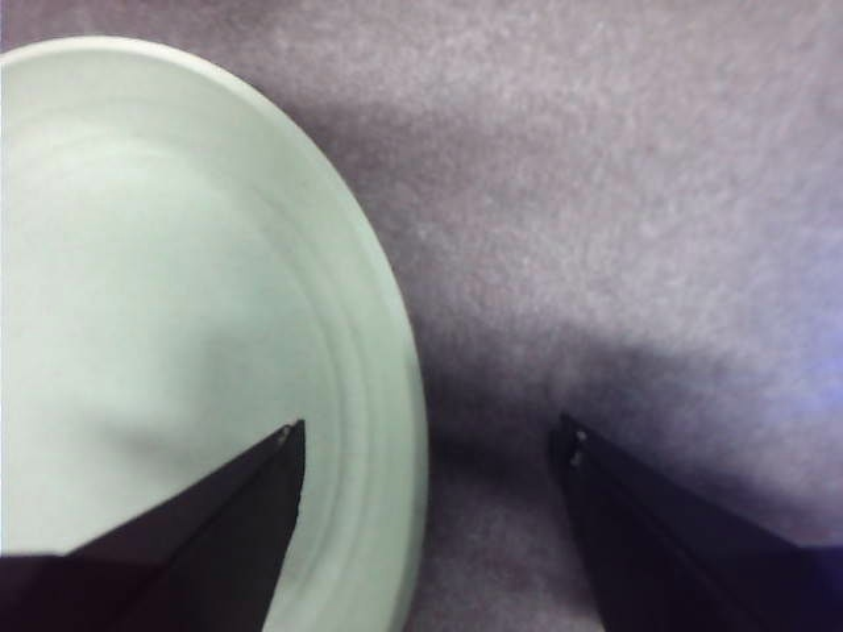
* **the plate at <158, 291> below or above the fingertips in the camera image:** Above.
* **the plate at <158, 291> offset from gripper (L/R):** Left 7.6 centimeters.
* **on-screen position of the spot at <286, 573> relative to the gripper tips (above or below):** Below.
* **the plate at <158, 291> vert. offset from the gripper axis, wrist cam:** Up 2.0 centimeters.
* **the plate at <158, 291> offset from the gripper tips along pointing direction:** 4.5 centimeters.
